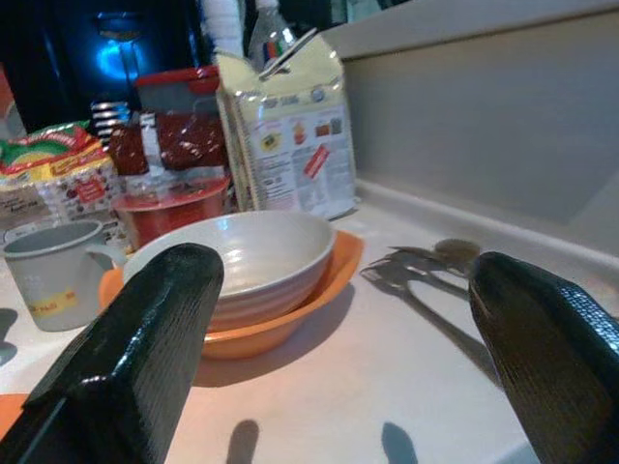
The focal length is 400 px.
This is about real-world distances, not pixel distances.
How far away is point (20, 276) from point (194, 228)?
0.150 metres

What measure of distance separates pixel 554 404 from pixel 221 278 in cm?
7.8

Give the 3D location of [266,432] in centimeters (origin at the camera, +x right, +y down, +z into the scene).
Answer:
(-2.6, 11.6, 22.4)

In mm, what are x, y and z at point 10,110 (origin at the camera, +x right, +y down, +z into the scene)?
(-419, -167, 543)

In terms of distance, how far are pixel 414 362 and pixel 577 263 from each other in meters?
0.161

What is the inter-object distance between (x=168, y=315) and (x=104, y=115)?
61.1 centimetres

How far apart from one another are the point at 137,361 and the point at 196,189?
40.3cm

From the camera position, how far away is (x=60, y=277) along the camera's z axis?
34.0 cm

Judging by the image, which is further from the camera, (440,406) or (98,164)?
(98,164)

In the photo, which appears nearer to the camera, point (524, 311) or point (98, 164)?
point (524, 311)

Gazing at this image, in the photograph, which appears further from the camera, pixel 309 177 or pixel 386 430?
pixel 309 177

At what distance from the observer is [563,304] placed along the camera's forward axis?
0.230ft

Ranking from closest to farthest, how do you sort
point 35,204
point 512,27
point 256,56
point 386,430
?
1. point 386,430
2. point 512,27
3. point 35,204
4. point 256,56

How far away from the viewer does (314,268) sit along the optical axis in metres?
0.256

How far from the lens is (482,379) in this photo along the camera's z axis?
0.240m

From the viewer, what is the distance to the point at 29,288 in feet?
1.113

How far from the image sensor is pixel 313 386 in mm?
252

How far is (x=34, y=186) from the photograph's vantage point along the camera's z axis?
1.450 feet

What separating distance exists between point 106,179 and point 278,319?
14.14 inches

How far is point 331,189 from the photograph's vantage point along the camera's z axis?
1.675 feet

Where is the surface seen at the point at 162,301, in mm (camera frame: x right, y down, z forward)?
(-27, 13, 71)

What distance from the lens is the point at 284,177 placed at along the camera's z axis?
47.4 cm

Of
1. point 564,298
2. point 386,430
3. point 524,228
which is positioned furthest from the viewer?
point 524,228
